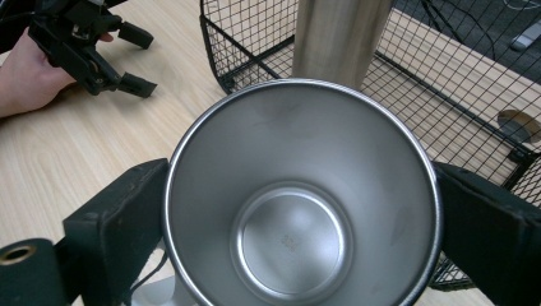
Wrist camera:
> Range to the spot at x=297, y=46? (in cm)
29.4 cm or so.
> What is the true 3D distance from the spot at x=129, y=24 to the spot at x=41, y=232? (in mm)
Estimated: 271 mm.
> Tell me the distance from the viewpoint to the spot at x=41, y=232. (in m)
The camera is 0.268 m from the spot at x=41, y=232.
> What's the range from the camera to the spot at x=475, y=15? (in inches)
56.7 in or so.
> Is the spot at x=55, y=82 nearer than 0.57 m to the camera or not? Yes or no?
Yes.
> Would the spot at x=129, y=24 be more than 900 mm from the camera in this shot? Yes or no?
No.
